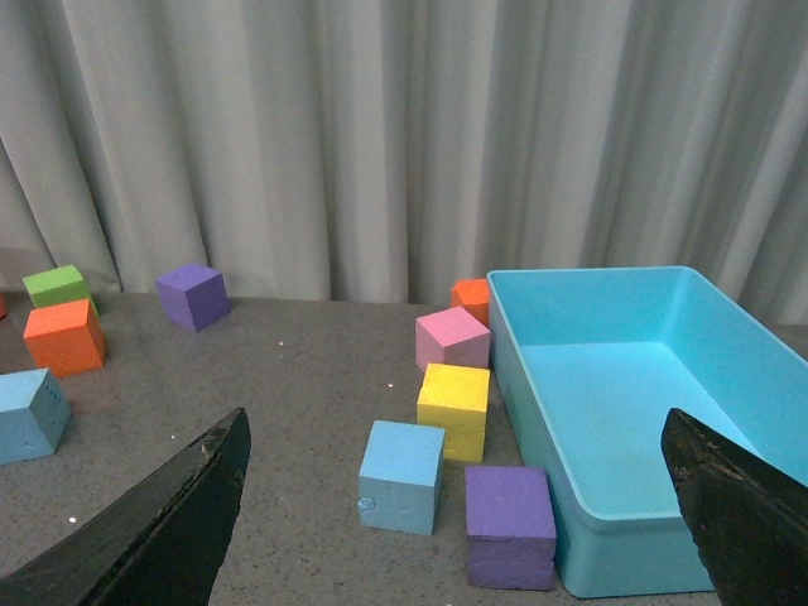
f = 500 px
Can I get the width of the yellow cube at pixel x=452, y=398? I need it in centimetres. Approximately 5.8 cm
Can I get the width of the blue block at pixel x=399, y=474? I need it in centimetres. Approximately 6.1 cm
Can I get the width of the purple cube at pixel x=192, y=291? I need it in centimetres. Approximately 8.2 cm
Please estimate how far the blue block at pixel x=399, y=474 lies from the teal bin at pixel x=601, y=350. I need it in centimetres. Approximately 34.3 cm
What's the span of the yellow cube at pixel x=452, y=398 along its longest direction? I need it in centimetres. Approximately 8.3 cm
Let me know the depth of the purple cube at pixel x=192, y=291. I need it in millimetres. Approximately 630 mm
